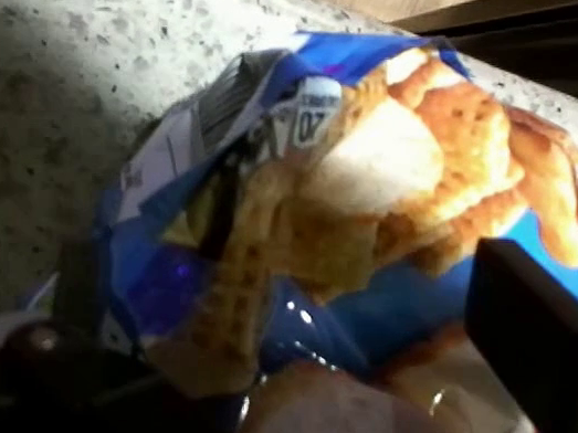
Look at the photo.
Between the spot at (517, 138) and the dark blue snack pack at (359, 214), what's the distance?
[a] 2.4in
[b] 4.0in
a
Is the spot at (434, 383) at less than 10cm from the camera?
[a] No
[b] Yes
a
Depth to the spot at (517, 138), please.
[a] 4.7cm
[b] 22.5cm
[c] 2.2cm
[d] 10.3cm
b
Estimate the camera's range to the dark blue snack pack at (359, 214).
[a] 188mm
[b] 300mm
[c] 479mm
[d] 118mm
a
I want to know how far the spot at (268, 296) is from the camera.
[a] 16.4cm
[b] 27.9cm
a
